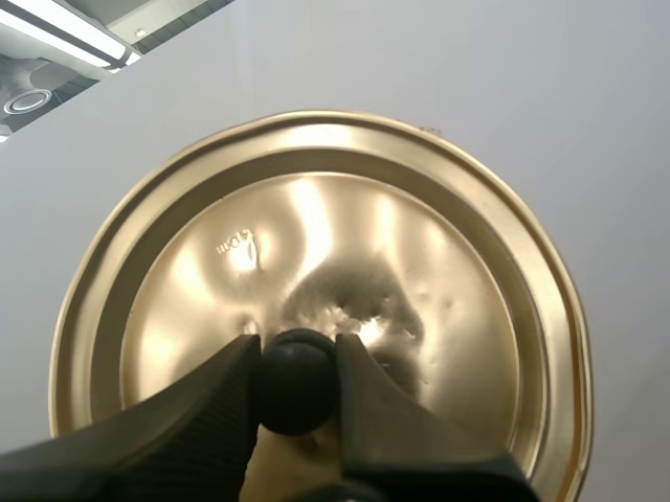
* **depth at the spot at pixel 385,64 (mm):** 332
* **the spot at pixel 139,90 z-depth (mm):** 338
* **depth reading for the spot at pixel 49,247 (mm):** 338
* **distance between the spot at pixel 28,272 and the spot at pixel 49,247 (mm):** 27
